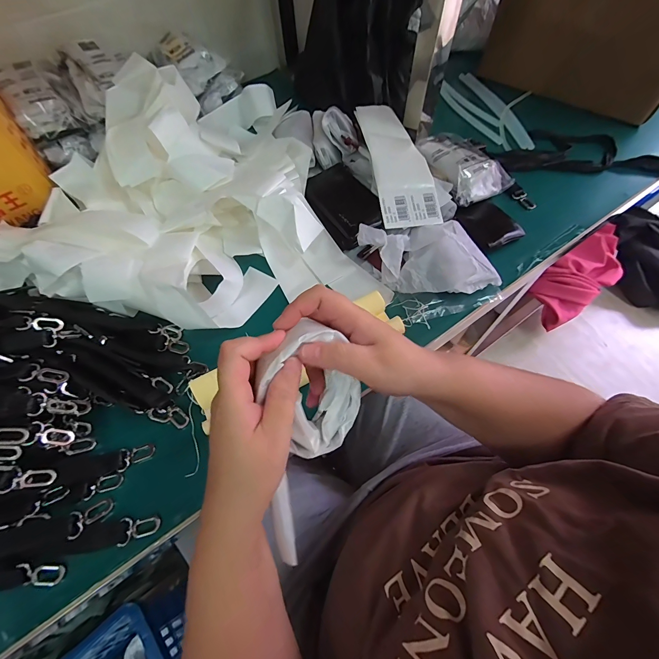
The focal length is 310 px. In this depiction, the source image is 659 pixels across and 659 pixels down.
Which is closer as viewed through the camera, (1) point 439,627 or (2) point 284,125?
(1) point 439,627

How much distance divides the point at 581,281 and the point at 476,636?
4.062 feet

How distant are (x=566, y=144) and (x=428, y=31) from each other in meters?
0.36

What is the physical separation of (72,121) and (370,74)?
0.56 metres

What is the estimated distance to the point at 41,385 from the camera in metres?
0.36

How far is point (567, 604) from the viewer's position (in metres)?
0.17

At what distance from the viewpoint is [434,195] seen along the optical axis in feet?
1.66

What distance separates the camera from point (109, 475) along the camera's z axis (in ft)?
1.20

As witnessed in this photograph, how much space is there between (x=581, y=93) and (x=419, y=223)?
556 millimetres

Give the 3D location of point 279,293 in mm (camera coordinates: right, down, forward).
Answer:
(-78, -56, 487)

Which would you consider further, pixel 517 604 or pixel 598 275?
pixel 598 275

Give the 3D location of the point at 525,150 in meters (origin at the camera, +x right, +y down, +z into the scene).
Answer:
(0.383, -0.351, 0.616)

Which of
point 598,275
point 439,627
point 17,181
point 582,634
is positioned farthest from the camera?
point 598,275

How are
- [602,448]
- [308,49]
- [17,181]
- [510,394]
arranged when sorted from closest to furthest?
[602,448] < [510,394] < [17,181] < [308,49]

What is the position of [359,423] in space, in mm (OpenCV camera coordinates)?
(49, 150, 504)

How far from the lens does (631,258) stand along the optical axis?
1.19 metres

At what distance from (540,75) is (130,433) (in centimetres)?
108.6

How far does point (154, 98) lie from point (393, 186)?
41.7 centimetres

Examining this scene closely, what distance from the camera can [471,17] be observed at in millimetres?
782

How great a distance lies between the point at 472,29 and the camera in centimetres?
79.2

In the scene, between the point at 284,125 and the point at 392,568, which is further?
the point at 284,125

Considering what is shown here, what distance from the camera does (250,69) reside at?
798 mm

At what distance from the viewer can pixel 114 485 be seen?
366 millimetres
